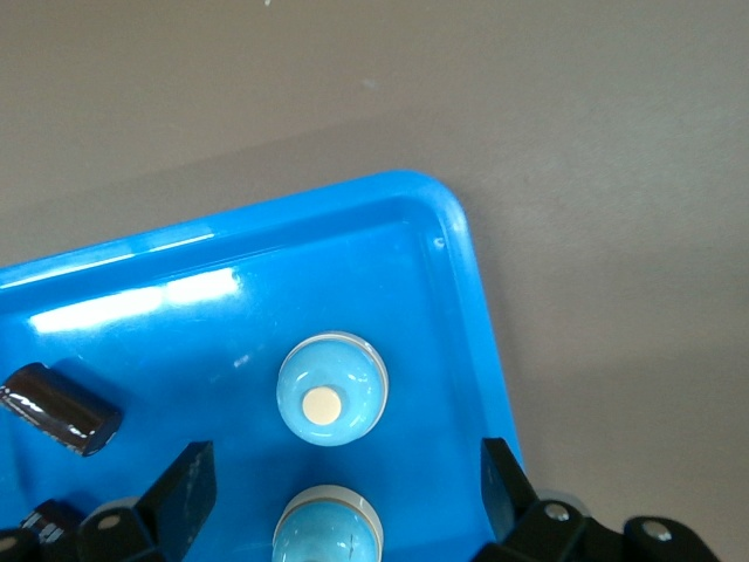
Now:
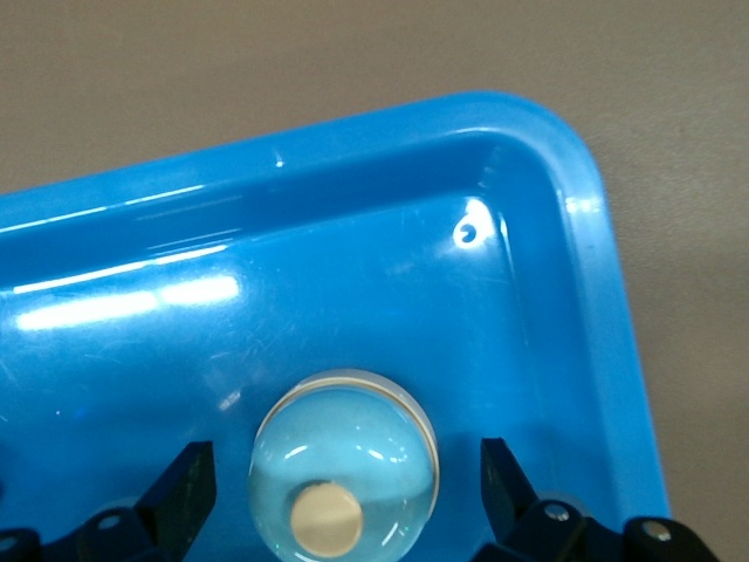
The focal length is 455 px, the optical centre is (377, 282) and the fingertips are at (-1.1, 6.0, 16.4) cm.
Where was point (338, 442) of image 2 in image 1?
[328, 368]
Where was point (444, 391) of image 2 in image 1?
[391, 343]
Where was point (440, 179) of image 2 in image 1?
[382, 218]
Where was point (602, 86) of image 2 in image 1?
[479, 154]
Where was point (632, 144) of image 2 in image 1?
[497, 190]
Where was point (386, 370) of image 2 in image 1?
[355, 331]
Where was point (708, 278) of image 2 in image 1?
[541, 269]
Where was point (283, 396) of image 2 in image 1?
[293, 348]
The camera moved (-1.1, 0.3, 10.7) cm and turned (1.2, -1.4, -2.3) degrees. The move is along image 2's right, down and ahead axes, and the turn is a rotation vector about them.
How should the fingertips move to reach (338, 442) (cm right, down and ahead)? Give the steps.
Same point in image 1: (328, 368)
Lens distortion: small
With the camera's turn undone = (328, 368) rotated by (-1.2, 1.4, 2.3) degrees = (335, 376)
Parallax in y = 376 - 442 = -66 px
Pixels from centre = 376 - 282 = 94 px
Depth = (focal length · move down - pixels from centre · move ahead) / parallax = (455 · 0.3 - 94 · 10.7) / (-66) = (136.5 - 1005.8) / (-66) = -869.3 / (-66) = 13.2 cm
Right of the camera = (x - centre x) · depth / focal length = (338 - 377) · 13.2 / 455 = -1.1 cm
Down from the camera = (y - centre y) · depth / focal length = (442 - 282) · 13.2 / 455 = 4.6 cm
Offset = (right, down, depth) - fingertips = (-1.1, 4.6, 13.2) - (-1.1, 6.0, 16.4) = (0.0, -1.4, -3.2) cm
Would closing now pinch that exact spot? maybe
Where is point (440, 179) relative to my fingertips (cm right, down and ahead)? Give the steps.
Same point in image 1: (382, 218)
Lens distortion: small
With the camera's turn undone = (382, 218) rotated by (-1.2, 1.4, 2.3) degrees = (395, 228)
Parallax in y = 228 - 179 = 49 px
Pixels from centre = 228 - 282 = -54 px
Depth = (focal length · move down - pixels from centre · move ahead) / parallax = (455 · 0.3 - (-54) · 10.7) / 49 = (136.5 - (-577.8)) / 49 = 714.3 / 49 = 14.6 cm
Right of the camera = (x - centre x) · depth / focal length = (440 - 377) · 14.6 / 455 = 2.0 cm
Down from the camera = (y - centre y) · depth / focal length = (179 - 282) · 14.6 / 455 = -3.3 cm
Offset = (right, down, depth) - fingertips = (2.0, -3.3, 14.6) - (-1.1, 6.0, 16.4) = (3.1, -9.3, -1.8) cm
Would closing now pinch that exact spot? no
